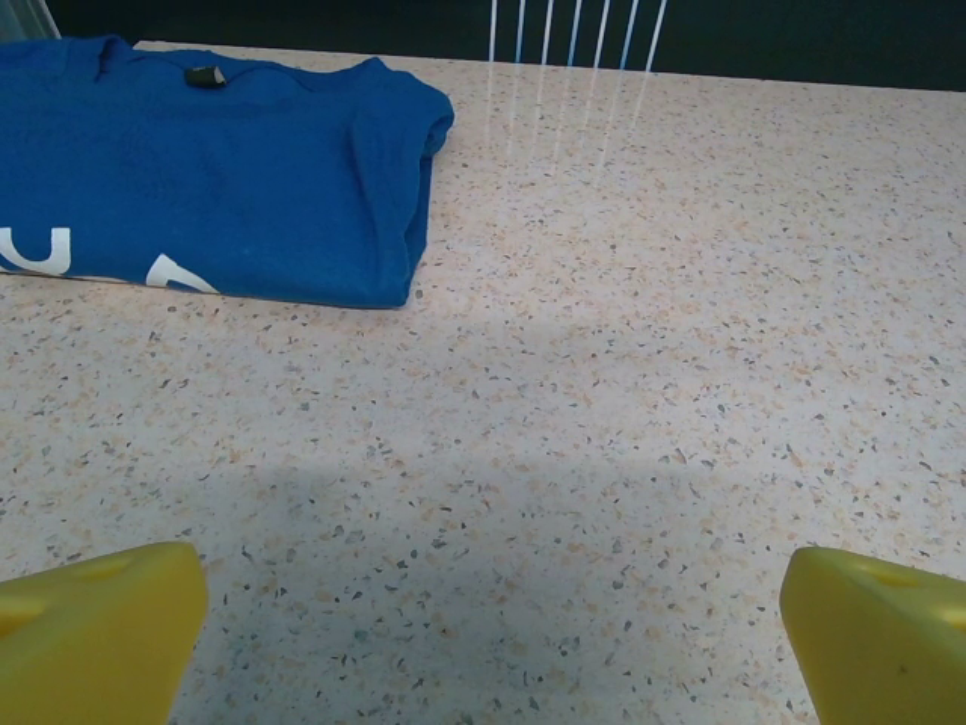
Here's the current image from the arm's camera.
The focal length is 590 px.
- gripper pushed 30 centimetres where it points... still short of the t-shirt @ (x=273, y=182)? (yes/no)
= No.
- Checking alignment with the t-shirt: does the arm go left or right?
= left
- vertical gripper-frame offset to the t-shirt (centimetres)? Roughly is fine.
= 3 up
